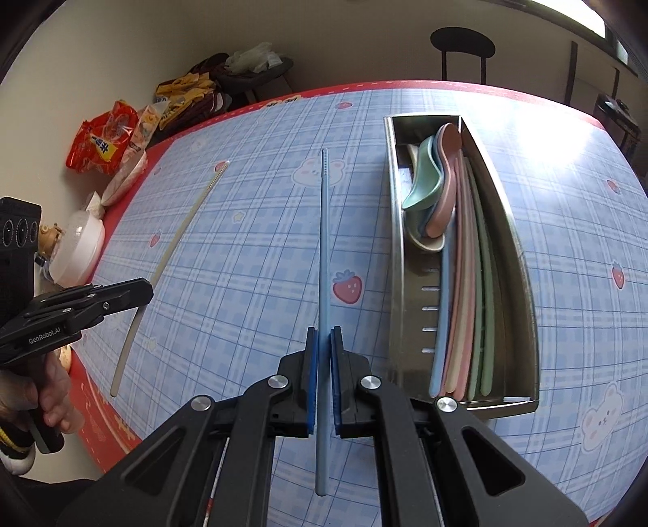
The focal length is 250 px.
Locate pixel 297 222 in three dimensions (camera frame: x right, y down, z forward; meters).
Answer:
(-0.025, -0.049, 0.254)

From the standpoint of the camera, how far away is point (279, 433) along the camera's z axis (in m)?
0.066

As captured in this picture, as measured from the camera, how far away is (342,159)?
0.279 m

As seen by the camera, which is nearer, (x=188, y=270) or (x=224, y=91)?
(x=188, y=270)

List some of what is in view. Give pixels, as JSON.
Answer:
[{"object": "blue chopstick", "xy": [323, 243]}]

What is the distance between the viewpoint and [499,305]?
15.6cm

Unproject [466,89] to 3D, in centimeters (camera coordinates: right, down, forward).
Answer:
(25.2, -31.3, 29.4)

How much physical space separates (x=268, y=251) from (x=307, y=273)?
0.053m

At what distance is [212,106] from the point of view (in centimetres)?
68.0

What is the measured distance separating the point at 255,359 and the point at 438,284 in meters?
0.163

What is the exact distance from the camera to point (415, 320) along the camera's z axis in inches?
6.87

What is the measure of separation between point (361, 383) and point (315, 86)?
4.278 feet

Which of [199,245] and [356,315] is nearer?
[356,315]

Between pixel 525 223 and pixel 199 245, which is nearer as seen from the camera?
pixel 525 223

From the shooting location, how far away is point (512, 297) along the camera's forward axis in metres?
0.140

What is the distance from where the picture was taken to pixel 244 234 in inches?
10.65

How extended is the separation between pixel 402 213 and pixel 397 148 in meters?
0.127

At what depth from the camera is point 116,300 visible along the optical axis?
0.129 m
